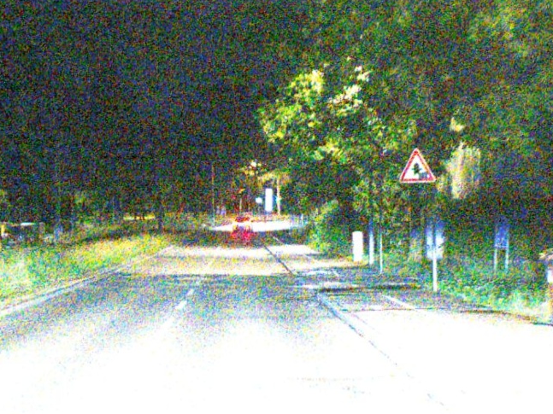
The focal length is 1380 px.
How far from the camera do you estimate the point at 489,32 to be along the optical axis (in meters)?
23.6

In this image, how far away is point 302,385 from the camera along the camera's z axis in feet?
45.3

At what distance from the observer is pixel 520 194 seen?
50.5 metres

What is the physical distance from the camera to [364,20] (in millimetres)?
25261

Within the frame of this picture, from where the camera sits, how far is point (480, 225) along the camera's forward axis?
1759 inches

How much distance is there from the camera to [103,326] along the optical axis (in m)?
22.7

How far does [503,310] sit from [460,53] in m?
4.56

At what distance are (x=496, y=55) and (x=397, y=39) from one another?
228cm

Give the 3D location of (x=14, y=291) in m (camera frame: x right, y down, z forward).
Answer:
(-5.79, 1.78, 30.37)

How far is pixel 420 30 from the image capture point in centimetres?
2482

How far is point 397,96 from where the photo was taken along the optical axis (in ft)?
84.9

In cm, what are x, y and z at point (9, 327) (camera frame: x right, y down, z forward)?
(-435, 187, 2241)

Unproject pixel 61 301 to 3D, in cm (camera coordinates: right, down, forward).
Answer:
(-483, 203, 3096)

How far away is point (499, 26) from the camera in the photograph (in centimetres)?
2258
